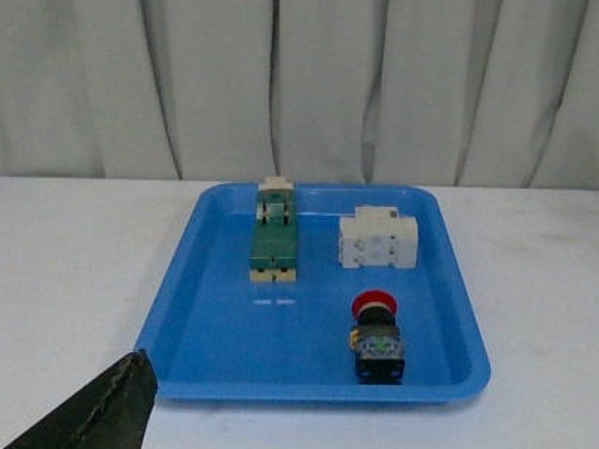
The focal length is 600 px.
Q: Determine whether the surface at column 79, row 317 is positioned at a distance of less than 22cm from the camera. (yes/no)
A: no
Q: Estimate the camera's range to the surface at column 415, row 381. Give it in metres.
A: 0.446m
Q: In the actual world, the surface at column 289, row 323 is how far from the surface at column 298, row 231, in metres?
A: 0.112m
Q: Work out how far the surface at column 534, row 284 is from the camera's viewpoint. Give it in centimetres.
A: 55.8cm
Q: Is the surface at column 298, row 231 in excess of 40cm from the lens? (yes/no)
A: yes
